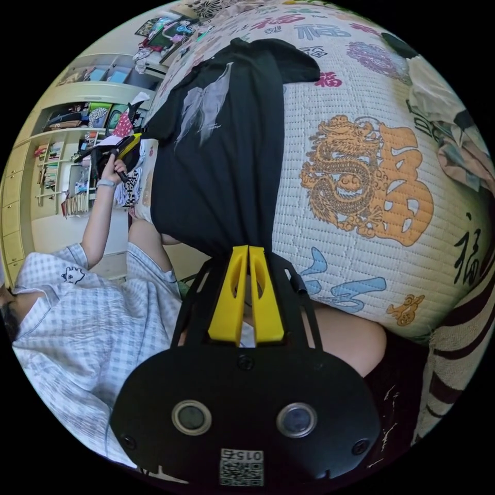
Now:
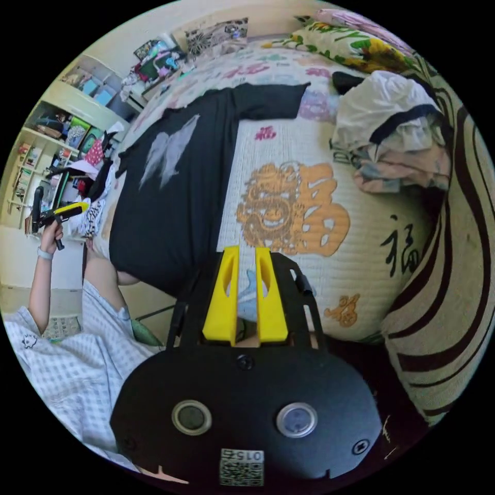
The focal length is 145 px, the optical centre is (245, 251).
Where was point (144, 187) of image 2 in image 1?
[180, 146]
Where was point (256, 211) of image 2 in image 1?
[327, 175]
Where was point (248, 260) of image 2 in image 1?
[315, 235]
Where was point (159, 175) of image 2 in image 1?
[196, 132]
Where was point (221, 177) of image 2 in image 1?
[278, 128]
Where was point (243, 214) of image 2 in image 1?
[309, 177]
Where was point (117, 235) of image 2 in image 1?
[158, 201]
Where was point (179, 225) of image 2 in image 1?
[227, 187]
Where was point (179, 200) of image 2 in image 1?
[225, 158]
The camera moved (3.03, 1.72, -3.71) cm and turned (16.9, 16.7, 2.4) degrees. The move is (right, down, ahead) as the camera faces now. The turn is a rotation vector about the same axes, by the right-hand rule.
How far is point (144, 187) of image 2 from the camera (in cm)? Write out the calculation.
Match in image 1: (180, 146)
Lens distortion: too large to triangulate
Depth ≈ 33.5 cm
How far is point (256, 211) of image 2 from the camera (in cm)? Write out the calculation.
Match in image 1: (327, 175)
Lens distortion: too large to triangulate
Depth ≈ 22.3 cm
